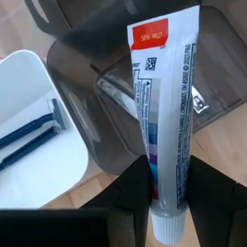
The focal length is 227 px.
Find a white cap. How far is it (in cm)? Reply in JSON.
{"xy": [168, 228], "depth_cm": 9.6}
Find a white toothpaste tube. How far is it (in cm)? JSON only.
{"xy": [162, 97], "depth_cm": 8.0}
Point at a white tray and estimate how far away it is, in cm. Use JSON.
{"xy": [27, 77], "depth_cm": 23.9}
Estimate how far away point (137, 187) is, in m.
0.073
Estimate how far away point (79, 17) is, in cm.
28.8
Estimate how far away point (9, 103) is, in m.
0.265
